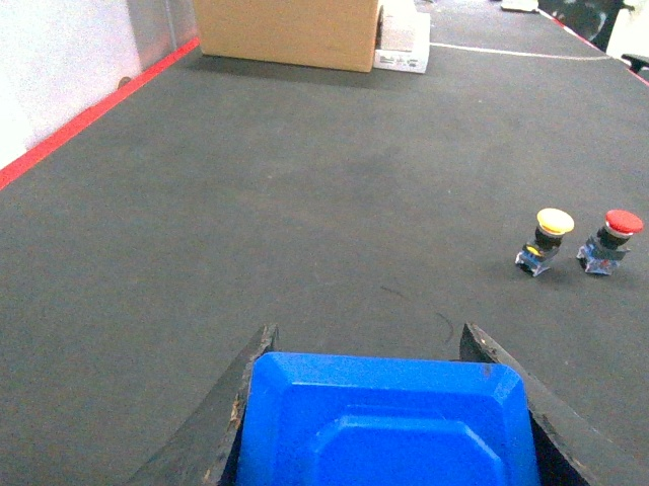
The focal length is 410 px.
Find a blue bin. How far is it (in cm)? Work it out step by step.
Location: (330, 420)
Edges: (244, 419), (528, 419)
Apparent size = 528 − 244 = 284 px
Physical size ≈ 4.7 cm
Depth = focal length × physical size / apparent size = 410 × 4.7 / 284 = 6.8 cm
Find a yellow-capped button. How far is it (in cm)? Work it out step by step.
Location: (555, 222)
Edges: (538, 222), (573, 222)
Apparent size = 573 − 538 = 35 px
Physical size ≈ 3.8 cm
Depth = focal length × physical size / apparent size = 410 × 3.8 / 35 = 44.5 cm
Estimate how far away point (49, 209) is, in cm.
56.2
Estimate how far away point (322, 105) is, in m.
0.888
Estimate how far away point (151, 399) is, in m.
0.360
